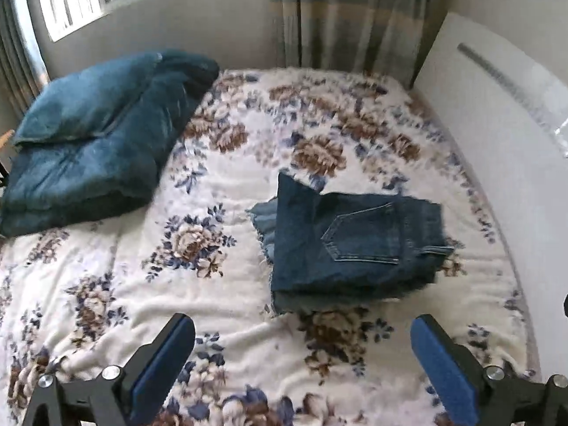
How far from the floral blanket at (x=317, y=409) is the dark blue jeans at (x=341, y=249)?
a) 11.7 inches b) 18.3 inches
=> a
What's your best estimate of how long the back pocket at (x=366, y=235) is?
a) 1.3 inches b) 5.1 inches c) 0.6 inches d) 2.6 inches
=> b
